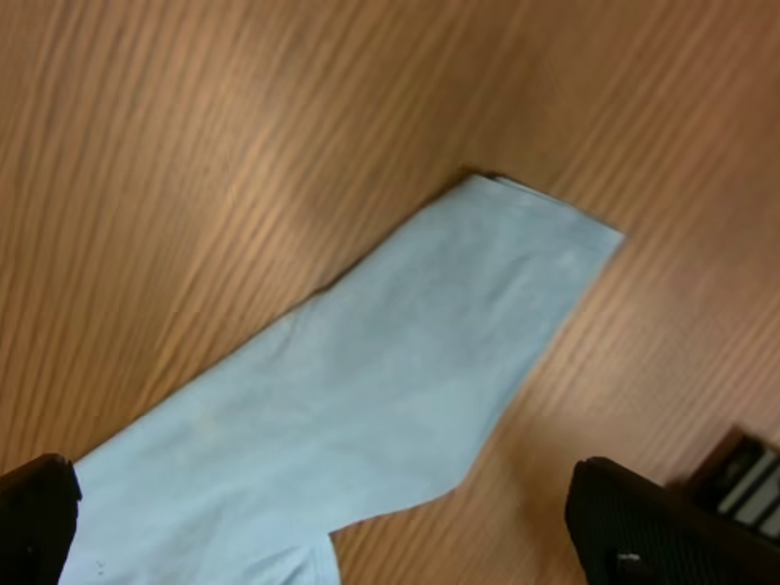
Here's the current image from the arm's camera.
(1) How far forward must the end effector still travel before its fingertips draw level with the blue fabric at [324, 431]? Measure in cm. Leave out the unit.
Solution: 20.8
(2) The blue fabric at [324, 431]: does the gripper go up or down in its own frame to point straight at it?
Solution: down
